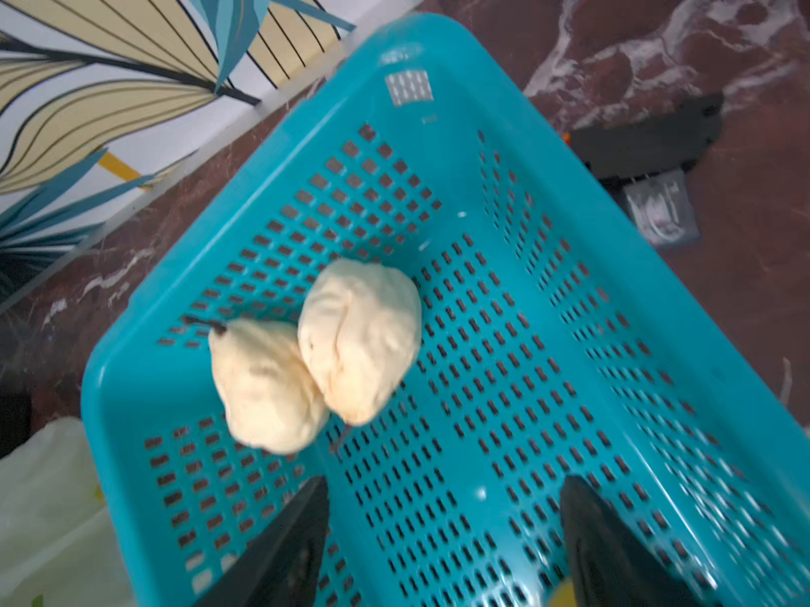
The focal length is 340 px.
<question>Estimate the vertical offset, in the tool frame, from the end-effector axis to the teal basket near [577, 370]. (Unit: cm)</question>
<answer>down: 3</answer>
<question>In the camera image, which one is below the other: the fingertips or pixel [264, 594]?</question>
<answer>pixel [264, 594]</answer>
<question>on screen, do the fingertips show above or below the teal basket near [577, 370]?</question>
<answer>below</answer>
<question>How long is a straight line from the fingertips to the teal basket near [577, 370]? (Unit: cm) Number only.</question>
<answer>13</answer>
